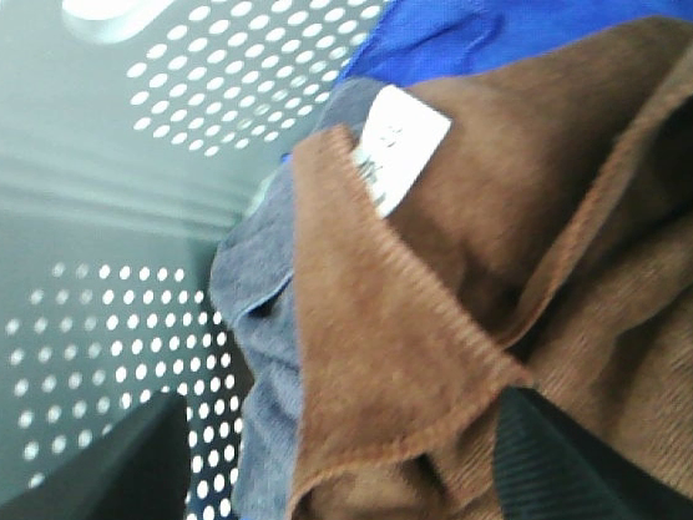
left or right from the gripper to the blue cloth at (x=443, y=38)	right
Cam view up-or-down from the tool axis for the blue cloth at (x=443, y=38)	up
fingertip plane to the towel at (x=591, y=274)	4.3cm
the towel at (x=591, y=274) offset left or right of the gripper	right by 6.4cm
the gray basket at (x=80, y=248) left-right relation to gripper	left
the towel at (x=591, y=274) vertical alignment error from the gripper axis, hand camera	up by 1.6cm
